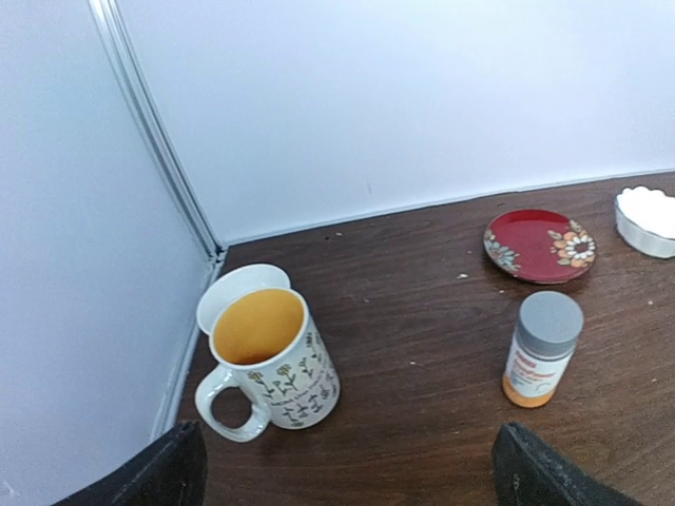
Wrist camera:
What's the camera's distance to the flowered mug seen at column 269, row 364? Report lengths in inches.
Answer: Relative to the camera, the flowered mug seen at column 269, row 364 sits at a depth of 9.8 in.
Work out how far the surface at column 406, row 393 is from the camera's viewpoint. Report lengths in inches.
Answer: The camera's distance to the surface at column 406, row 393 comes out to 13.1 in.
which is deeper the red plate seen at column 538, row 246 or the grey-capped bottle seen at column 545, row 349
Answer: From the camera's viewpoint, the farther of the red plate seen at column 538, row 246 and the grey-capped bottle seen at column 545, row 349 is the red plate.
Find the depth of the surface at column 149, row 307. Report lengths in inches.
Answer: Looking through the camera, the surface at column 149, row 307 is about 17.3 in away.
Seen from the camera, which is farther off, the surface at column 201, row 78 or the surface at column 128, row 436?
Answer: Of the surface at column 201, row 78 and the surface at column 128, row 436, the one farther from the camera is the surface at column 201, row 78.
